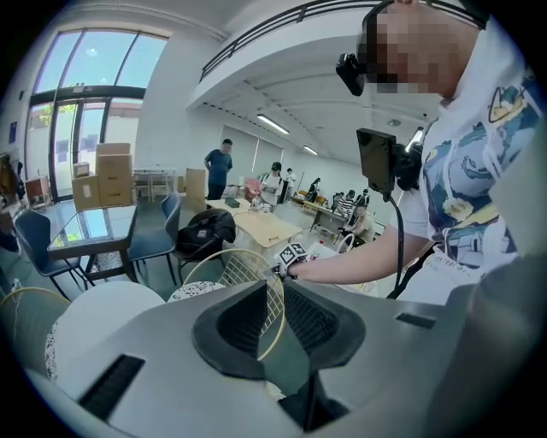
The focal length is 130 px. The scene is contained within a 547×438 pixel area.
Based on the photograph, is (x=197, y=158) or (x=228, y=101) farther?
(x=197, y=158)

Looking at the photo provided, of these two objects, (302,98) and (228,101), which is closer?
(302,98)

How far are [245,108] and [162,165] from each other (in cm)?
282.3

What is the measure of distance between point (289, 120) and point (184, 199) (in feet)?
12.186

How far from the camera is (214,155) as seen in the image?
2.420 m

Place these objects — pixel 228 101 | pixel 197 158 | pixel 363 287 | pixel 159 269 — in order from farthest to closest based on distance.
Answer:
1. pixel 197 158
2. pixel 228 101
3. pixel 159 269
4. pixel 363 287

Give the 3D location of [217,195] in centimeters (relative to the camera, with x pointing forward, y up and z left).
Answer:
(283.4, 52.1, 133.8)

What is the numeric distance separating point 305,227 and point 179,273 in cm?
353.5

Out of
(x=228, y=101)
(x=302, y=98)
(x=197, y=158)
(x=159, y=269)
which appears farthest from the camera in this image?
(x=197, y=158)

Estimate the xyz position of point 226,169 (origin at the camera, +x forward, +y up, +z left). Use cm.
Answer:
(265.7, 106.5, 108.2)

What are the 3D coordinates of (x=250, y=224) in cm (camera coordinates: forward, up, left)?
(157.4, -8.4, 29.8)

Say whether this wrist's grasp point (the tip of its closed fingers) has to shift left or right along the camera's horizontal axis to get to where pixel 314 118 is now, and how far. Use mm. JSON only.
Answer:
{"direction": "right", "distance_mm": 975}

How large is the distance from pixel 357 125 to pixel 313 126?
1.337 metres

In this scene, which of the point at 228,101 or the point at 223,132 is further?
the point at 223,132

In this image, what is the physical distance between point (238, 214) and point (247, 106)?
312.9 centimetres

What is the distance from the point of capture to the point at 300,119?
2.983m

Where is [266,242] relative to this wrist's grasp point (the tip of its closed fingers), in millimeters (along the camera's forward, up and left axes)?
(1178, -198, 96)

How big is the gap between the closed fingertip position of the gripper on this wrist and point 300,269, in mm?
359

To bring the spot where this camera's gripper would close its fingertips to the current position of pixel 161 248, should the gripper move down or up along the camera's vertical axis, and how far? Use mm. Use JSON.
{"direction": "down", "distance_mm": 192}

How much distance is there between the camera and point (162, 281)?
0.975m

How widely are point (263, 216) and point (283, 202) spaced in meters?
4.190

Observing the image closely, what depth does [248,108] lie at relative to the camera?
289.8 centimetres

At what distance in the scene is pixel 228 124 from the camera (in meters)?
3.688

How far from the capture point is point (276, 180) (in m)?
2.254

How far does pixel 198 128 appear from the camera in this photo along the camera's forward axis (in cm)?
308.5

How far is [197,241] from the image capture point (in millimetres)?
1003

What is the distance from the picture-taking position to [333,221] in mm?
3341
